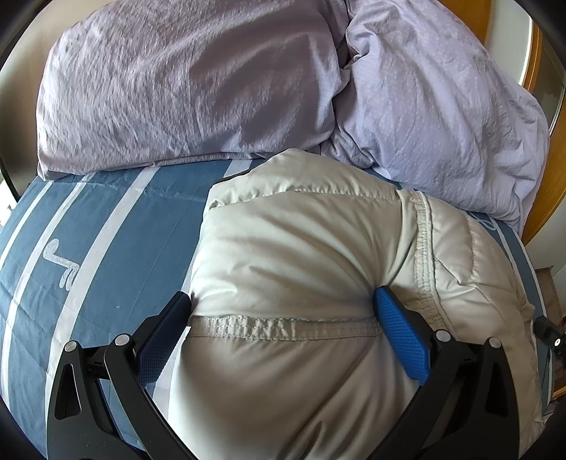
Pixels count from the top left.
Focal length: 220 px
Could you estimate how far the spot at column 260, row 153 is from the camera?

27.9 cm

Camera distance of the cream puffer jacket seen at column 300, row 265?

9.4 cm

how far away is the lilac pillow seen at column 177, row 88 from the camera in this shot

18.5 cm

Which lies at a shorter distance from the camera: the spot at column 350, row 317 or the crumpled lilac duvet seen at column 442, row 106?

the spot at column 350, row 317

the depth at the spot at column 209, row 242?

11.0 cm

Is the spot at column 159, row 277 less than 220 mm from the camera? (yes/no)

yes

